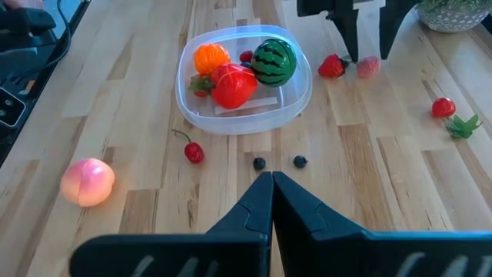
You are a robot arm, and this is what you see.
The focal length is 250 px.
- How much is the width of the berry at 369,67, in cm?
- Approximately 3.4cm.
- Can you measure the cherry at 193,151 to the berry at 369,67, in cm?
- Around 27.8cm, point to point.
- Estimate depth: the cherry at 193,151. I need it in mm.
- It's roughly 305mm from the lens.
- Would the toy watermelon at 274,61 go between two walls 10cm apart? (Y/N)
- Y
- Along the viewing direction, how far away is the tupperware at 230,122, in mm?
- Approximately 322mm.
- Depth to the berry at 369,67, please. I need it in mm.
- Maybe 363mm.
